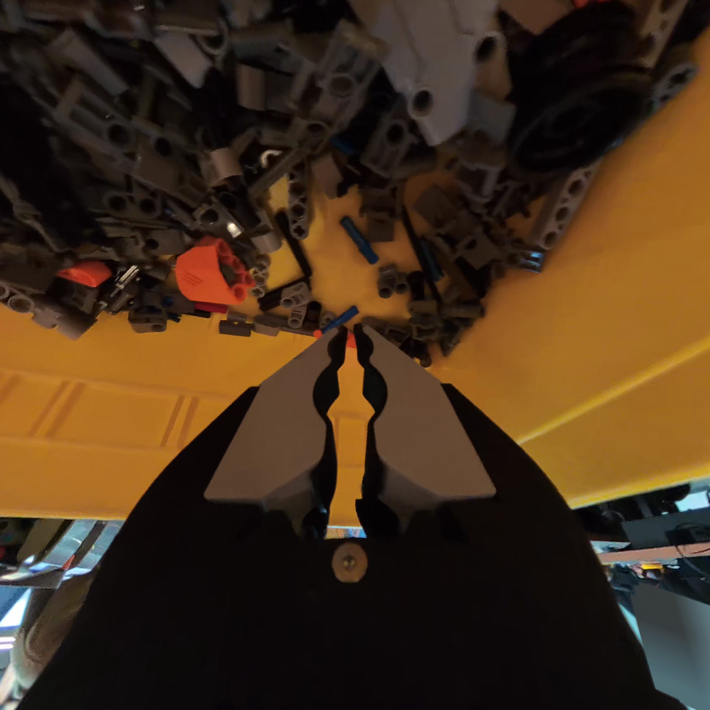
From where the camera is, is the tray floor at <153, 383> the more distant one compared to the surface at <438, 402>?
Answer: yes
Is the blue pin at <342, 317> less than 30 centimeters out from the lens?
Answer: yes
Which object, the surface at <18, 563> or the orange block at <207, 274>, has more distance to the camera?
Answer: the surface at <18, 563>
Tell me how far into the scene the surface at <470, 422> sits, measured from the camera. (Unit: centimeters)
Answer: about 8.3 centimeters
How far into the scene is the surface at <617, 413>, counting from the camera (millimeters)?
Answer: about 90 millimeters
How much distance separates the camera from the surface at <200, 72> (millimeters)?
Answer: about 76 millimeters
